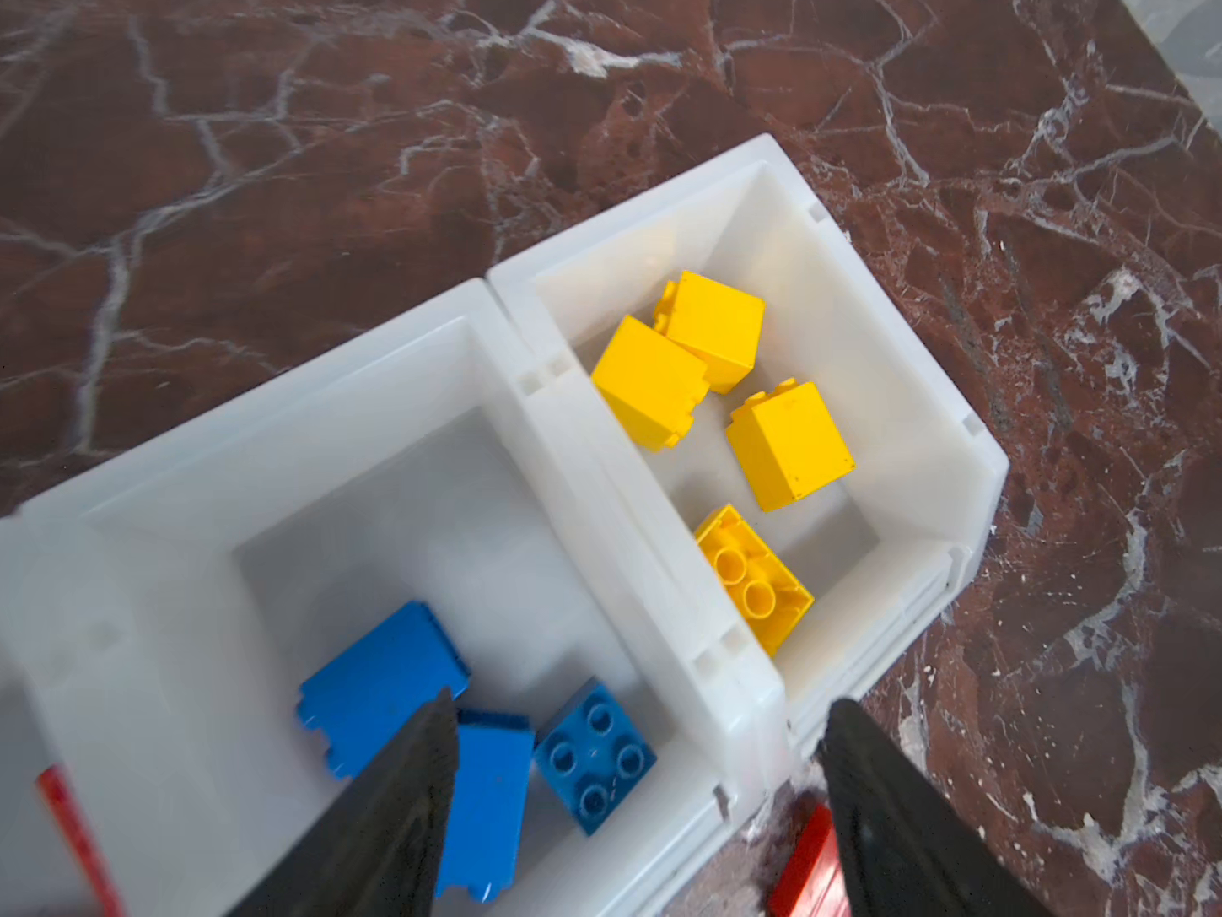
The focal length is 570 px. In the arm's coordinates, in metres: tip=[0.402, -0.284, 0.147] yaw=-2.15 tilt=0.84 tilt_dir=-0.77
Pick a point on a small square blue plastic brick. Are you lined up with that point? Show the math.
Small square blue plastic brick: at (595, 757)
Spot straight below the gripper: (563, 680)
Error right in the picture ≈ 0.010 m
Error up in the picture ≈ -0.021 m
Picture right, in the arm's axes = (cos(yaw), sin(yaw)) = (cos(-2.15), sin(-2.15)) = (-0.547, -0.837)
Picture up, in the arm's axes = (-sin(yaw), cos(yaw)) = (0.837, -0.547)
Move = error right × picture right + error up × picture up = 0.010 × (-0.547, -0.837) + (-0.021) × (0.837, -0.547) = (-0.023, 0.003) m
Goal = tip + move = (0.402, -0.284) + (-0.023, 0.003) = (0.379, -0.281) m
Distance to move = √((-0.023)² + 0.003²) = 0.023 m
Lined up (within 0.02 m)? 0.023 ≥ 0.02, so no
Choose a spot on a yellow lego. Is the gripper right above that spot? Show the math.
Yellow lego: at (787, 440)
Spot straight below the gripper: (563, 680)
Error right in the picture ≈ 0.082 m
Error up in the picture ≈ 0.082 m
Picture right, in the arm's axes = (cos(yaw), sin(yaw)) = (cos(-2.15), sin(-2.15)) = (-0.547, -0.837)
Picture up, in the arm's axes = (-sin(yaw), cos(yaw)) = (0.837, -0.547)
Move = error right × picture right + error up × picture up = 0.082 × (-0.547, -0.837) + 0.082 × (0.837, -0.547) = (0.024, -0.113) m
Goal = tip + move = (0.402, -0.284) + (0.024, -0.113) = (0.426, -0.397) m
Distance to move = √(0.024² + (-0.113)²) = 0.116 m
Lined up (within 0.02 m)? 0.116 ≥ 0.02, so no
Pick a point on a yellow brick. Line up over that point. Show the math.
Yellow brick: at (707, 317)
Spot straight below the gripper: (563, 680)
Error right in the picture ≈ 0.051 m
Error up in the picture ≈ 0.130 m
Picture right, in the arm's axes = (cos(yaw), sin(yaw)) = (cos(-2.15), sin(-2.15)) = (-0.547, -0.837)
Picture up, in the arm's axes = (-sin(yaw), cos(yaw)) = (0.837, -0.547)
Move = error right × picture right + error up × picture up = 0.051 × (-0.547, -0.837) + 0.130 × (0.837, -0.547) = (0.081, -0.114) m
Goal = tip + move = (0.402, -0.284) + (0.081, -0.114) = (0.483, -0.398) m
Distance to move = √(0.081² + (-0.114)²) = 0.140 m
Lined up before the move (within 0.02 m)? 0.140 ≥ 0.02, so no
